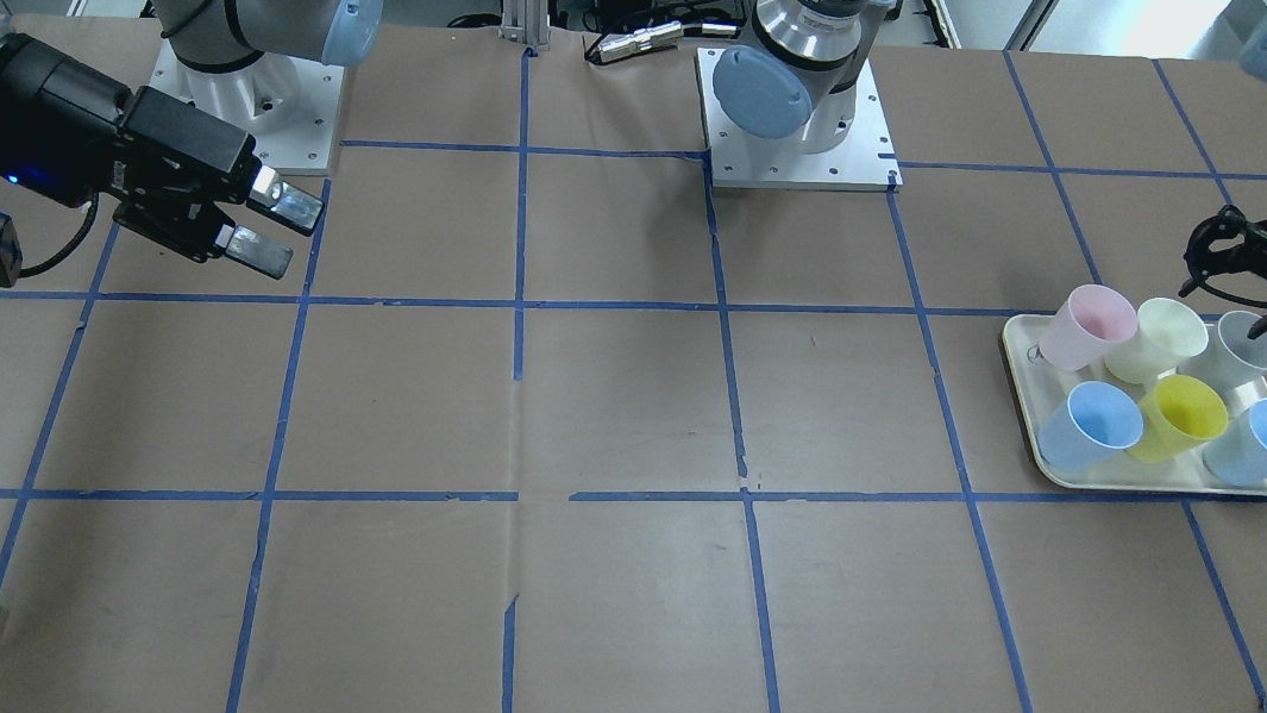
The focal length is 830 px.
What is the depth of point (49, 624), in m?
0.77
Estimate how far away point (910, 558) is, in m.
0.84
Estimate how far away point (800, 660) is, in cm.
78.4
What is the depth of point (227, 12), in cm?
91.2
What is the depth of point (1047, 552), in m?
0.85
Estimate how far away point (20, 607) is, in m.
0.77
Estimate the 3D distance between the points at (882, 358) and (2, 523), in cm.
93.6
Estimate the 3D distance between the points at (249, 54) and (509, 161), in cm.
33.5
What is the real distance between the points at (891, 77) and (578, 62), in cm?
45.2
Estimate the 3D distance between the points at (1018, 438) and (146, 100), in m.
0.88
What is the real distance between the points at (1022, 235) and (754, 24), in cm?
46.4
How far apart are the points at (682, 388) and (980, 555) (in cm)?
34.6
